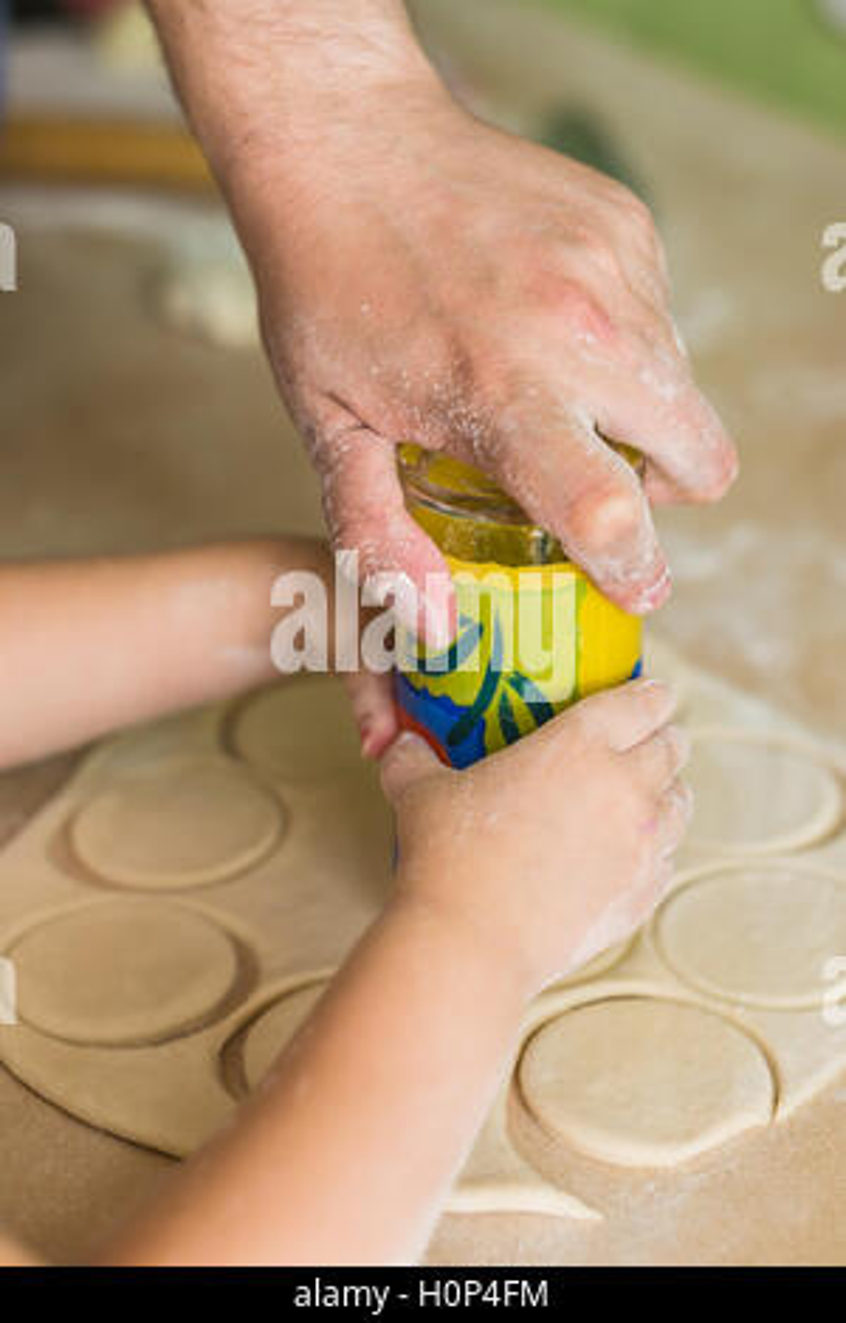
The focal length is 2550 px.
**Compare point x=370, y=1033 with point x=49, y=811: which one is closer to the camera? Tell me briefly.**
point x=370, y=1033

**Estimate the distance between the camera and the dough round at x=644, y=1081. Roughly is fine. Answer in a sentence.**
It's about 76 centimeters away.

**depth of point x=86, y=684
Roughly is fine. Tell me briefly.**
Roughly 87 centimeters.

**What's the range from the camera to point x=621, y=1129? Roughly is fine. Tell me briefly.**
74 centimeters.

